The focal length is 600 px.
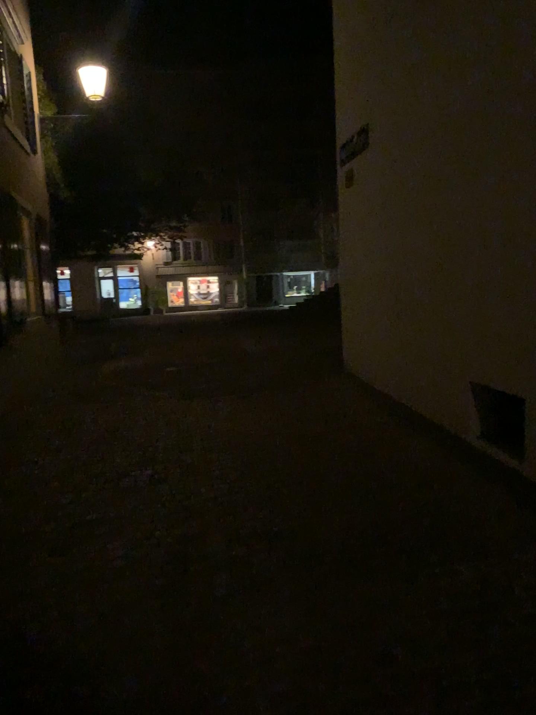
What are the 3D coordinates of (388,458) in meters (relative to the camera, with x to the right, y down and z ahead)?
(0.84, 0.75, 4.14)

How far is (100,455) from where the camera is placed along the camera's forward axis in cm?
450

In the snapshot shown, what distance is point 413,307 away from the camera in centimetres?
469

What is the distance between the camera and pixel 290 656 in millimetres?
2152

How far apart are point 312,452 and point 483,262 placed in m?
1.78

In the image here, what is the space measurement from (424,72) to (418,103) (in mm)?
208

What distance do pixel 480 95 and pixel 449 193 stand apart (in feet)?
2.12

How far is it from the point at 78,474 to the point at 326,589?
2192mm

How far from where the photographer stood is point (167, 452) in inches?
179

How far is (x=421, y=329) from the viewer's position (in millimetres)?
4539

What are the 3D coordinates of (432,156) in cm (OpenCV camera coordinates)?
(116, -134, 414)

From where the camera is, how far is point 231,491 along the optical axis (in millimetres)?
3740

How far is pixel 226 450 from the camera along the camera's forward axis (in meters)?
4.56

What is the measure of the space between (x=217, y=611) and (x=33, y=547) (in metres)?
1.17

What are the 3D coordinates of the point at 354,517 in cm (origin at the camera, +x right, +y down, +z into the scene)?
(48, 91, 326)

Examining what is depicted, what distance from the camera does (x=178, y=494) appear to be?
147 inches

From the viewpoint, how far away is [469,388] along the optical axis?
12.4 feet

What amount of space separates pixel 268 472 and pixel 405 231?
2.21 meters
